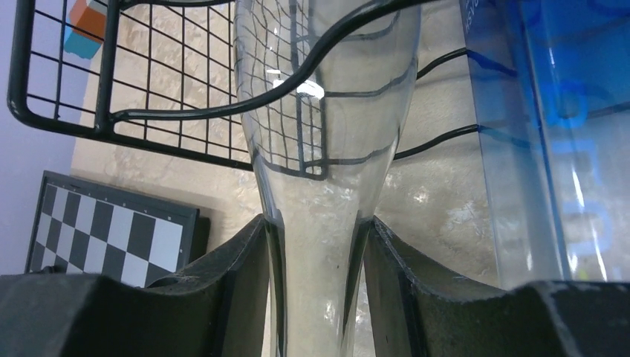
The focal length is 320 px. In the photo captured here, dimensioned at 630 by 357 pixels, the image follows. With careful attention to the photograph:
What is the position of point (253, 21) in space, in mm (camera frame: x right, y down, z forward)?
(-29, -70, 139)

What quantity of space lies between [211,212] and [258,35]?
0.520 ft

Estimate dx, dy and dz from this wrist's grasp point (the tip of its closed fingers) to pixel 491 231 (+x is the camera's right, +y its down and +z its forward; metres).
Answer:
(0.083, -0.003, 0.004)

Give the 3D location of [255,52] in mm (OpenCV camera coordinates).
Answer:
(-28, -57, 140)

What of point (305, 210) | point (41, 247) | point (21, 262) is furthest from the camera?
point (21, 262)

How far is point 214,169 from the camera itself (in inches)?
10.28

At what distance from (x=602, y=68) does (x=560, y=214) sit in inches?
2.49

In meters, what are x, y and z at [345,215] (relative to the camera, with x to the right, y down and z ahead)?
(0.010, 0.013, 0.134)

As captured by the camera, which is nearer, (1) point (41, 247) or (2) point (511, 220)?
(2) point (511, 220)

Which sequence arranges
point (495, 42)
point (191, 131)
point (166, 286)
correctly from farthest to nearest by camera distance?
point (191, 131), point (495, 42), point (166, 286)

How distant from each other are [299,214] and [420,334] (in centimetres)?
7.7

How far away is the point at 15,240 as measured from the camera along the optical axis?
1.340 ft

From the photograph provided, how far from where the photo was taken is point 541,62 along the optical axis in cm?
14.5

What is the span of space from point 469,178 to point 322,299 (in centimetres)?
9.3

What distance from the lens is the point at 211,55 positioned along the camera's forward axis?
281 mm

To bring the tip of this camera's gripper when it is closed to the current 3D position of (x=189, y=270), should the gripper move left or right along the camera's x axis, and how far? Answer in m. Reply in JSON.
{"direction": "left", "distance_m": 0.033}

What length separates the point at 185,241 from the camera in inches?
9.37

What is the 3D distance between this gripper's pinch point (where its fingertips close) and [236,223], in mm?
111

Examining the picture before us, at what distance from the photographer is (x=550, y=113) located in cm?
14.2

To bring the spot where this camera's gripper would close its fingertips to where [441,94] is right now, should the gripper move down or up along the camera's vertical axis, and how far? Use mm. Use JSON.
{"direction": "up", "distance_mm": 74}

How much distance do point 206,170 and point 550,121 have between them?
0.234 metres

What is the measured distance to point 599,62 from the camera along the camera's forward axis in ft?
0.438

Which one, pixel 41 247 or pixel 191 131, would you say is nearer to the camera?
pixel 191 131

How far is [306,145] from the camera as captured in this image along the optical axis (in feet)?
0.446

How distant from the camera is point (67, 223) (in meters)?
0.346

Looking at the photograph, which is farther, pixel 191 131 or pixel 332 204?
pixel 191 131

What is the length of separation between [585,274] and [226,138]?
9.24 inches
